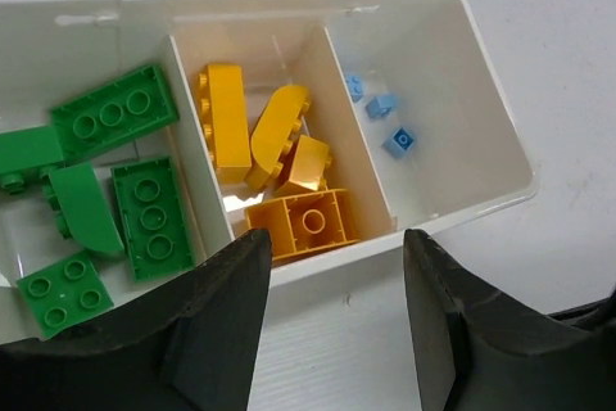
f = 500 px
**Question:** Determine whether the small blue lego near (402, 140) is positioned to the right of the gripper in the frame. Return a boolean.
**Answer:** true

**Question:** What lateral offset do the fingertips have to make up to be aligned with the smaller square green lego near (66, 294) in centimeters?
**Answer:** 13 cm left

**Question:** Say whether the green block near (131, 107) is less than 12 cm from the pincer tips. Return a boolean.
**Answer:** false

